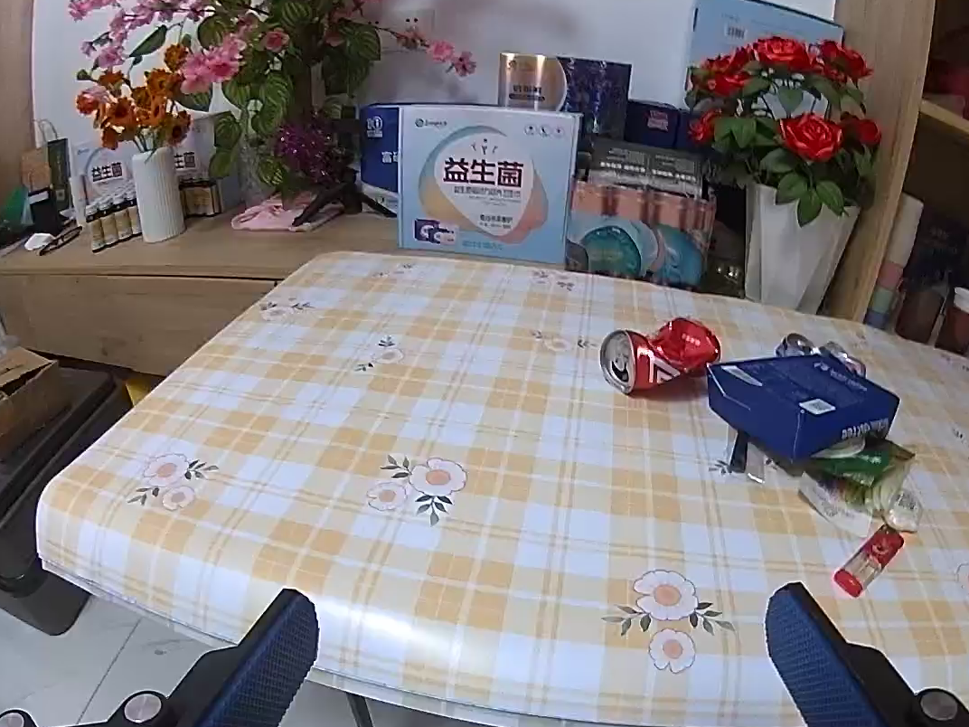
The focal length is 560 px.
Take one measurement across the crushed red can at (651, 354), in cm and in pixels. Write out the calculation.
True size: about 10.9 cm
Edges: (602, 367), (716, 339)
Apparent size = sqrt((716 - 602)^2 + (367 - 339)^2) = 117 px
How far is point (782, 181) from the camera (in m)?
0.606
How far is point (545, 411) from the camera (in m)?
0.459
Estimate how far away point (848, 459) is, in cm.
39.2
